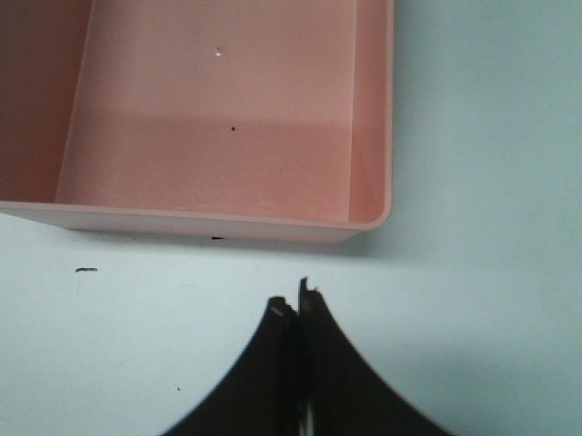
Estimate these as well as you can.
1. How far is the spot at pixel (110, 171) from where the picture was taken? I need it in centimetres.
34.2 centimetres from the camera.
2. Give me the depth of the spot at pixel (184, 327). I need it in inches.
Roughly 12.5 inches.
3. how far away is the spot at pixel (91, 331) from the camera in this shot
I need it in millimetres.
That's 318 millimetres.
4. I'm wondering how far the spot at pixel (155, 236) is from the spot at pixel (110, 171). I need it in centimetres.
Estimated: 6.2 centimetres.
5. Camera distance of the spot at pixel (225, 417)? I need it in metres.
Somewhere near 0.066 metres.
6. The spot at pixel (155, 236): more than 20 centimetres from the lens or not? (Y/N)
Y.
